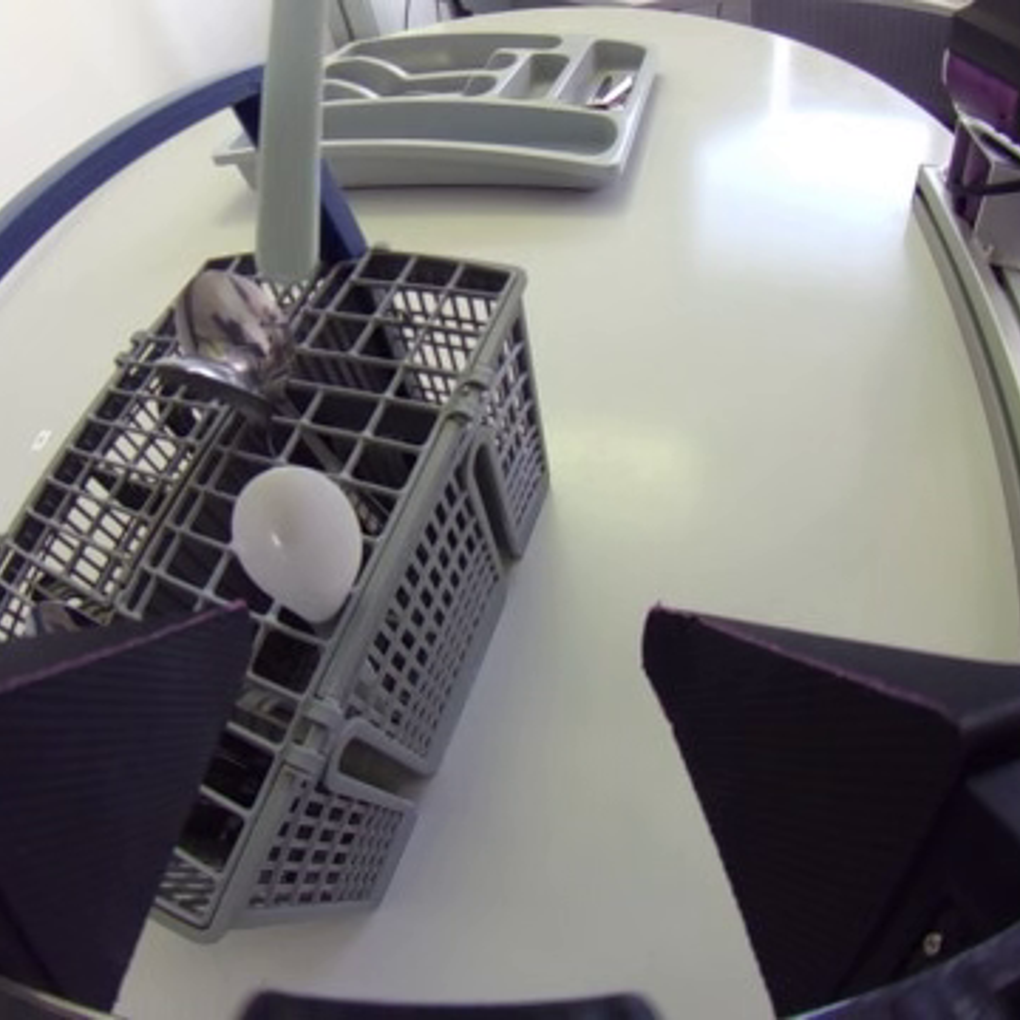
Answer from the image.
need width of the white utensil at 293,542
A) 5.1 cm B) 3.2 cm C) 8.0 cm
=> B
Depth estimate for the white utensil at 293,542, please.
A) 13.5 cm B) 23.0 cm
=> A
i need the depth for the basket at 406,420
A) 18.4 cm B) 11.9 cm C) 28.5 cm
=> A
